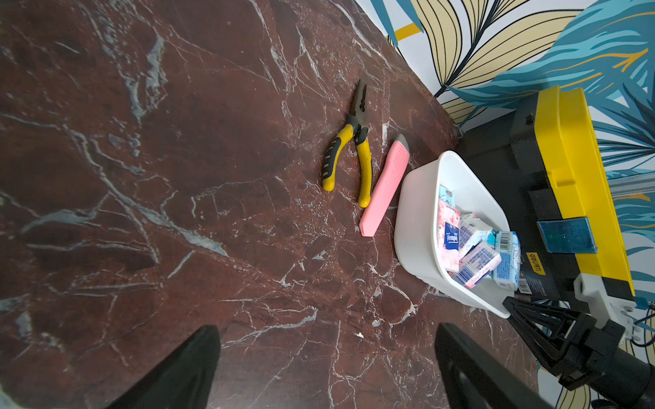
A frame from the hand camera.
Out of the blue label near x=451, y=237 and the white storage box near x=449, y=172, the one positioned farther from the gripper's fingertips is the white storage box.
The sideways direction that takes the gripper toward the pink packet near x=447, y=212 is right.
